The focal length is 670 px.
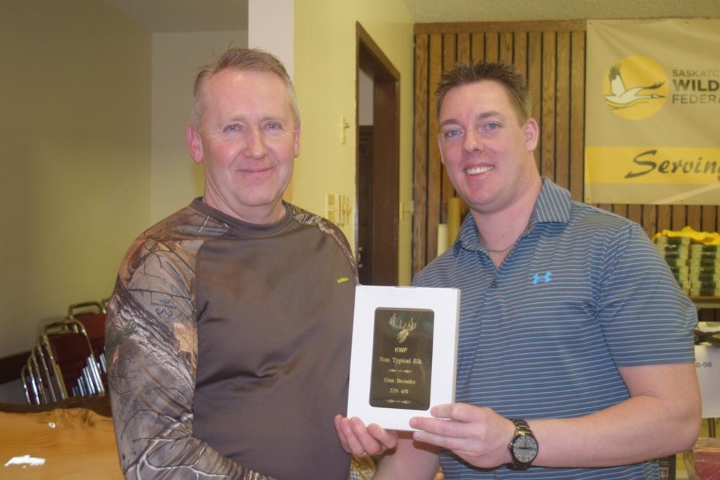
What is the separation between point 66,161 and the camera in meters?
5.33

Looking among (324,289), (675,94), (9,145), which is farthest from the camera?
(675,94)

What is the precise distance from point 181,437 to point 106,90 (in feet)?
17.5

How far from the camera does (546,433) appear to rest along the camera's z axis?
1.27 m

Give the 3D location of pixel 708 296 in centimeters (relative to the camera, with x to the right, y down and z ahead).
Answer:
(284, 46, 545)

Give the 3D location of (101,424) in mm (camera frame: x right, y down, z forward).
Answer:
(-774, 552, 2004)

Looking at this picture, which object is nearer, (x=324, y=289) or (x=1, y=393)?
(x=324, y=289)

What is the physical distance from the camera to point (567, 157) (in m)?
6.68

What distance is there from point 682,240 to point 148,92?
16.9 ft

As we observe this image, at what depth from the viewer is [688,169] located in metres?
6.39

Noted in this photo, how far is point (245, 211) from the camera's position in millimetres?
1572

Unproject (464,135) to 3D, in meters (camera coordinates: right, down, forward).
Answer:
(0.25, -0.25, 1.62)

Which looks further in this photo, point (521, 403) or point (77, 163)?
point (77, 163)

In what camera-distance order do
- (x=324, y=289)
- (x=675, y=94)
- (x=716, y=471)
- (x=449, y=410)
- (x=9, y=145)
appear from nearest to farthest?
(x=449, y=410) < (x=324, y=289) < (x=716, y=471) < (x=9, y=145) < (x=675, y=94)

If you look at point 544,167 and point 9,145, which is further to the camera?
point 544,167

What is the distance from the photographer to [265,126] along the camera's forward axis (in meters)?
1.54

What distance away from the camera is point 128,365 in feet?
4.27

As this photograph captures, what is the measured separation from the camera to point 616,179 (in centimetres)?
652

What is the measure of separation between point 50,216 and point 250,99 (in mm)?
4227

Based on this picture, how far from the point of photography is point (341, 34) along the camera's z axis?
366 cm

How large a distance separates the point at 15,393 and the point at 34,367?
454mm

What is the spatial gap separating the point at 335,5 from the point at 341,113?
56 cm

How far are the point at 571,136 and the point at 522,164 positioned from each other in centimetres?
539
